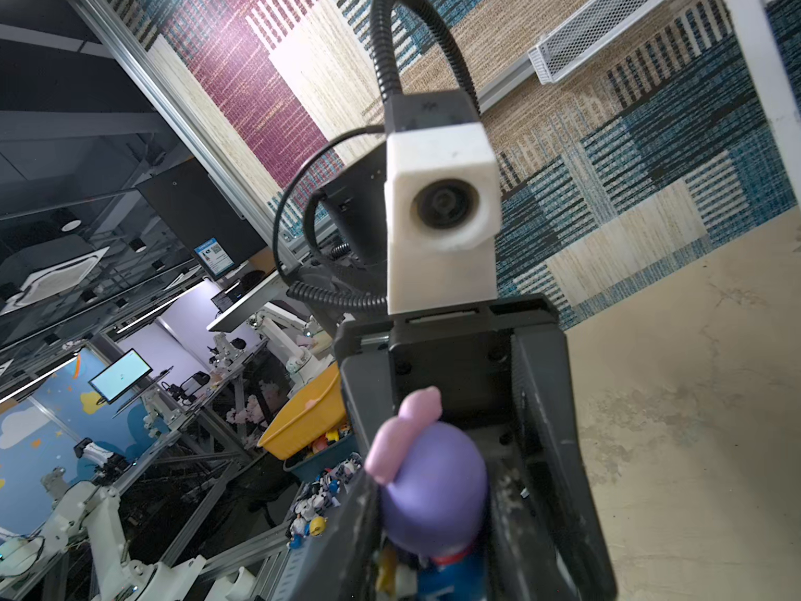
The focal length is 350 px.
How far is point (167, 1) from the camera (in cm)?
58.6
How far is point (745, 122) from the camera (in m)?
0.55
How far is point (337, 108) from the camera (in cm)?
61.5
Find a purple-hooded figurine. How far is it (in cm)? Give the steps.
Pixel: (425, 465)
Endpoints: (380, 491), (481, 458)
Size in the image = sqrt((481 - 380)^2 + (491 - 458)^2) = 106 px
Actual size: about 2.5 cm
Distance from the camera = focal length * actual size / size in the image = 350 * 2.5 / 106 = 8.3 cm
